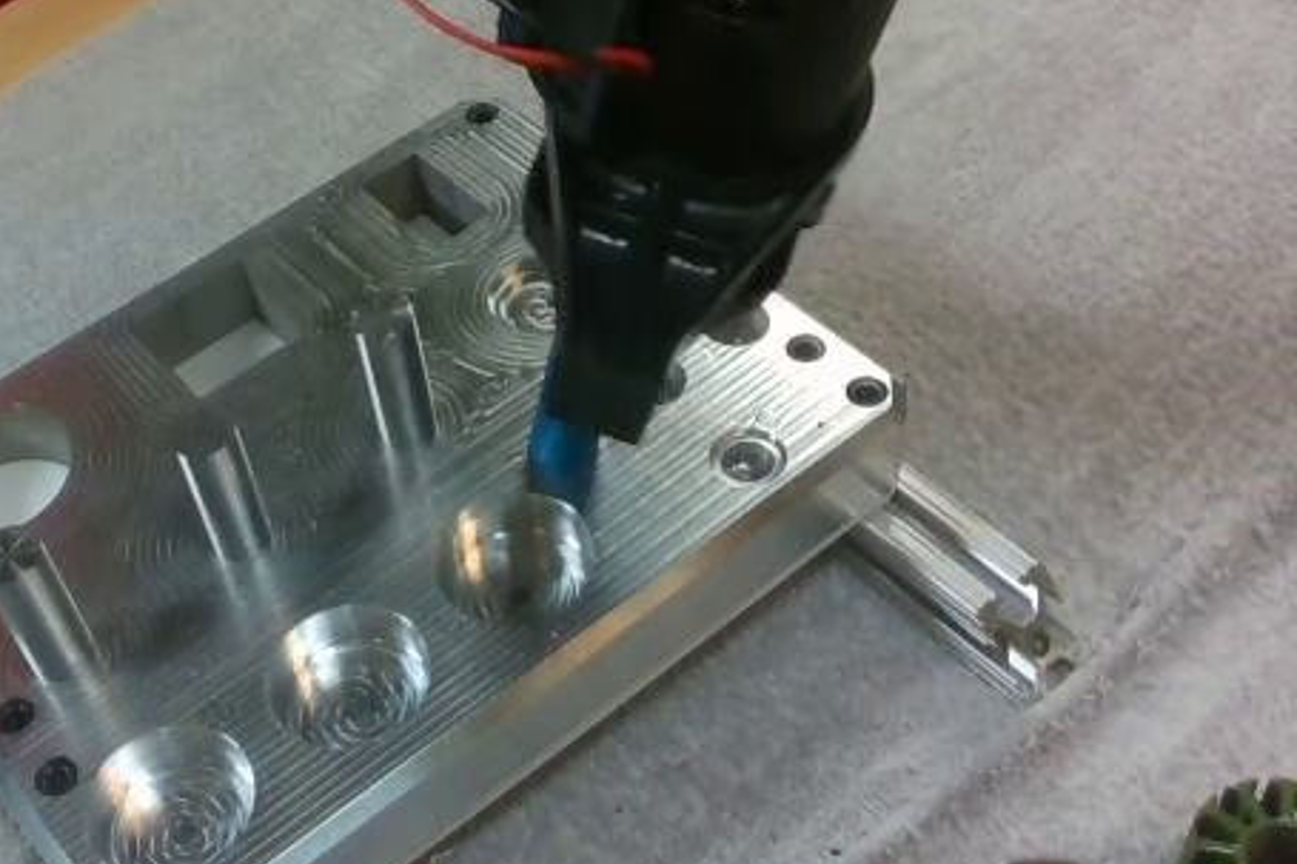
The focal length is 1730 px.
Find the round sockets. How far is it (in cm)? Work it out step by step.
Pixel: (352, 671)
Edge pixels: (272, 711), (422, 636)
Apparent size = sqrt((422 - 272)^2 + (711 - 636)^2) = 168 px
True size: about 4.0 cm
Distance from the camera = focal length * true size / apparent size = 1730 * 4.0 / 168 = 41.2 cm
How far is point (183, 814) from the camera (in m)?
0.395
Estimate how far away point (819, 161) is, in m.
0.324
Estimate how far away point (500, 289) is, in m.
0.487
